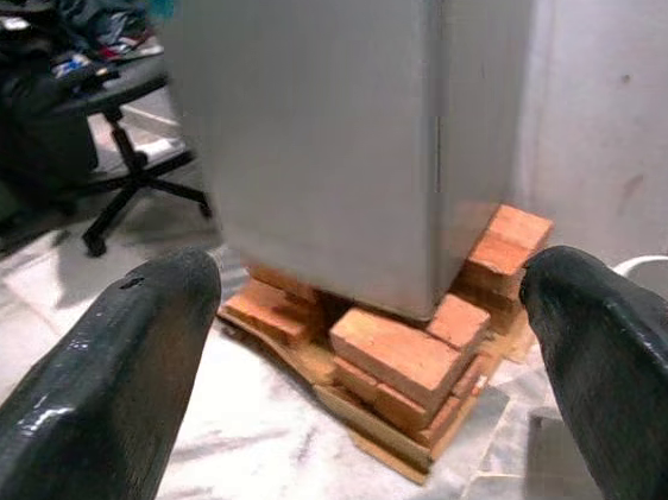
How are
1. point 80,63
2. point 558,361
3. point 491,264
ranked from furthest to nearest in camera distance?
point 80,63, point 491,264, point 558,361

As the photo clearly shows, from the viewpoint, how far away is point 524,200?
3.258ft

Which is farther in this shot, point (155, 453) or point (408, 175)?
point (408, 175)

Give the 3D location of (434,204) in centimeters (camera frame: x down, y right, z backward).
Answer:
(-5.9, 13.0, -62.6)

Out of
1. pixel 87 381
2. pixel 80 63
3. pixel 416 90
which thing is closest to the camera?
pixel 87 381

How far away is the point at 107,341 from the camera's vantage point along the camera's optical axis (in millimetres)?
65

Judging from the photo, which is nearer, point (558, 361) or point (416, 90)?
point (558, 361)

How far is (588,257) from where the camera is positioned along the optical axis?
9.2cm

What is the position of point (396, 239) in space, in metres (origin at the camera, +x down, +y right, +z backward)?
(-0.016, 0.090, -0.695)

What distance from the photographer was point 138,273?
3.23 inches

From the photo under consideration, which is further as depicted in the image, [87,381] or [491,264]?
[491,264]

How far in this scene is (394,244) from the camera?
0.704 meters

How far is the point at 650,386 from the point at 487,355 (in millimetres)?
910

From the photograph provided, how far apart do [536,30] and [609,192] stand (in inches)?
12.74

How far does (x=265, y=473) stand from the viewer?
844mm

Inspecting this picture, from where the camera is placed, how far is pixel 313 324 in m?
1.014

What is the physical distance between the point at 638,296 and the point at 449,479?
820 millimetres

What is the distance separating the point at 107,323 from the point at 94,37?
4.378 ft

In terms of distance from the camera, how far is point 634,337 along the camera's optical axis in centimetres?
6.8

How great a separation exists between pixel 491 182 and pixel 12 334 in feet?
3.832

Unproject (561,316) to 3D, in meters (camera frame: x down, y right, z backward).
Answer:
(0.012, 0.042, -0.088)

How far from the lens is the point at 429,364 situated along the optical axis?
743 mm

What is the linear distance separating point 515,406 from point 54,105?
1156 millimetres
